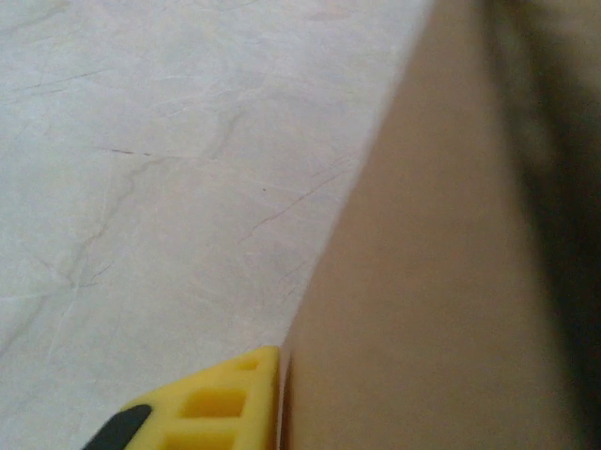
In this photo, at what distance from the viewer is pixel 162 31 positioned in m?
0.230

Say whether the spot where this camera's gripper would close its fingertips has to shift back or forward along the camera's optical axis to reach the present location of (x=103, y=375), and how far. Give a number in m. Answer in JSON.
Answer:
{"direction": "forward", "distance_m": 0.032}

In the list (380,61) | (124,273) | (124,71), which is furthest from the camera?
(380,61)

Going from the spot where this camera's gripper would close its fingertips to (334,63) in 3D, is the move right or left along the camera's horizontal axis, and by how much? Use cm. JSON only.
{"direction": "right", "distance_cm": 2.6}

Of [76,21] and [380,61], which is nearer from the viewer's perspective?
[76,21]

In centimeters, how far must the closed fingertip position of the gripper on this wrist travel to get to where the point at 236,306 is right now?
6.0

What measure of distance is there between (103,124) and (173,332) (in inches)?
4.41

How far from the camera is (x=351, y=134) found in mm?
218

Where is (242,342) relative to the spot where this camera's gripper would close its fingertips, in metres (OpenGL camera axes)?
(-0.021, -0.009, -0.048)

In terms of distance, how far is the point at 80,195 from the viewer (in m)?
0.158

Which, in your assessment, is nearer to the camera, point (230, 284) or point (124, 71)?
point (230, 284)

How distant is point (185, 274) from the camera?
150 mm

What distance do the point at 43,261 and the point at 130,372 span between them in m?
0.056

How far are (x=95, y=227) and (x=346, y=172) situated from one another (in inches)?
4.91

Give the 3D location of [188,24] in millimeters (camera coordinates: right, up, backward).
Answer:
(-70, 132, -239)

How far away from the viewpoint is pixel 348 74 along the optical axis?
0.818 feet

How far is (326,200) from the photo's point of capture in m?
0.187

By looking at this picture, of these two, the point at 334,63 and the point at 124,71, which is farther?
the point at 334,63

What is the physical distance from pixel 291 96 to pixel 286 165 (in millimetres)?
56

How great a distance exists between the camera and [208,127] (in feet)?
0.640

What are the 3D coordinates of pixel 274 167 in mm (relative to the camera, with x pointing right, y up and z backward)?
(-11, 31, -191)

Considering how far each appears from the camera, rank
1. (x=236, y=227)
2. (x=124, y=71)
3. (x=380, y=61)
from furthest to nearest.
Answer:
(x=380, y=61), (x=124, y=71), (x=236, y=227)

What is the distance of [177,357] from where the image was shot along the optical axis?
0.133m

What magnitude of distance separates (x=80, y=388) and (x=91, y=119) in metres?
0.126

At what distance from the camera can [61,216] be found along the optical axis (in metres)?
0.152

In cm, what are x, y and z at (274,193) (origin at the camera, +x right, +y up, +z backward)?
(-1.0, 1.6, -18.2)
